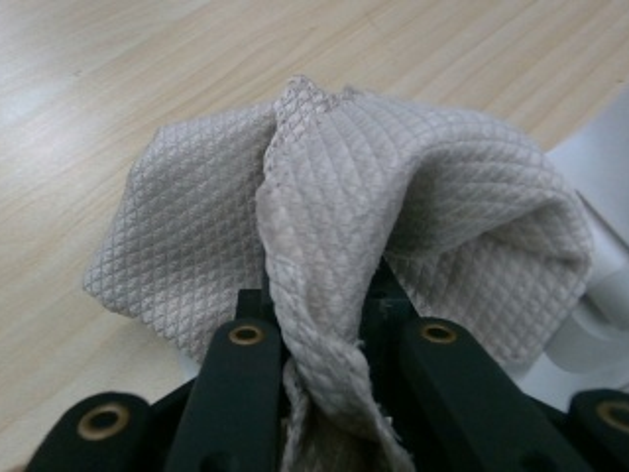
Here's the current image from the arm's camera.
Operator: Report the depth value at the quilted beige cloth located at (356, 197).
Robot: 7.3 cm
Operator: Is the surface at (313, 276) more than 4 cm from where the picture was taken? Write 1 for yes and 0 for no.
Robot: 1
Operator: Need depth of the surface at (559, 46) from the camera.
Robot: 18.4 cm
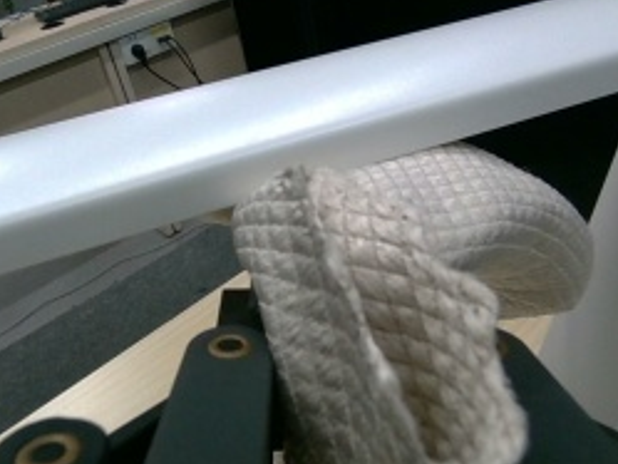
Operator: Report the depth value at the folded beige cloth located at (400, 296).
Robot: 6.7 cm
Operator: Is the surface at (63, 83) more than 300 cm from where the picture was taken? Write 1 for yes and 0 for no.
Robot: 0
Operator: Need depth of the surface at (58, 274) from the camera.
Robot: 182.0 cm
